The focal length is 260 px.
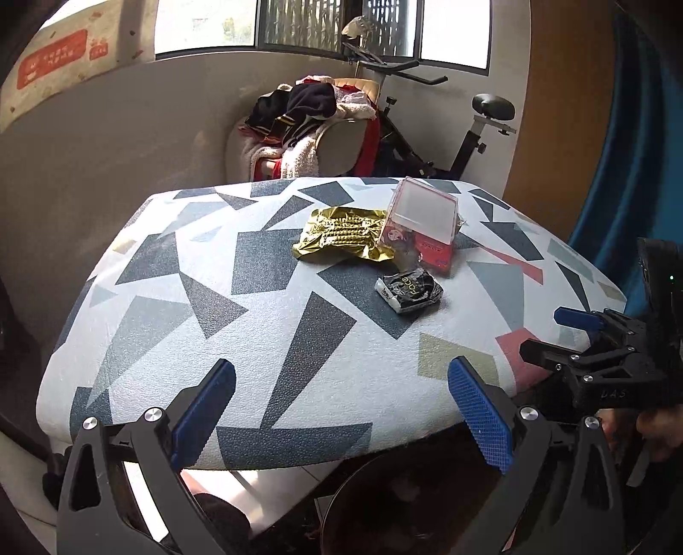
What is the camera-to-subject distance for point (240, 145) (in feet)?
3.248

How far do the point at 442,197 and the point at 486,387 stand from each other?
1.206 feet

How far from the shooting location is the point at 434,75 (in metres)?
1.057

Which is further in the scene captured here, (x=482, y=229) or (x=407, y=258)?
(x=482, y=229)

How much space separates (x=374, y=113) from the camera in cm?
90.2

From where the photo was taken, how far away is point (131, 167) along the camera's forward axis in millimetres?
765

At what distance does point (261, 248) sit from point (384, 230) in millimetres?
170

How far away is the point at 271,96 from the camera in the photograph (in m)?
0.936

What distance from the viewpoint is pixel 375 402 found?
0.633ft

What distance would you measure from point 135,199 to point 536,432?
1.318 m

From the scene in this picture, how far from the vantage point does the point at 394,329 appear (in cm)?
25.3

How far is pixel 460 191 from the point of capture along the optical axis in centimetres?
61.0

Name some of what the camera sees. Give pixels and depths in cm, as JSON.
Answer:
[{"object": "worktop", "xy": [265, 341], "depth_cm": 23.3}, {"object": "exercise bike", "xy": [469, 141], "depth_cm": 94.8}, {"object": "chair", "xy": [337, 144], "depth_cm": 89.0}]

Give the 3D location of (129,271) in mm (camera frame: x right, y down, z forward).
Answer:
(-309, -19, 296)

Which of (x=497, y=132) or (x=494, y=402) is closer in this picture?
(x=494, y=402)

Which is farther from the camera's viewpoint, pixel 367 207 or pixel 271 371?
pixel 367 207

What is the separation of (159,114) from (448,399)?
1.293 meters

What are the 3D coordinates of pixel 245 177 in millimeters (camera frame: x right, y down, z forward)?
(-409, -464, 1024)
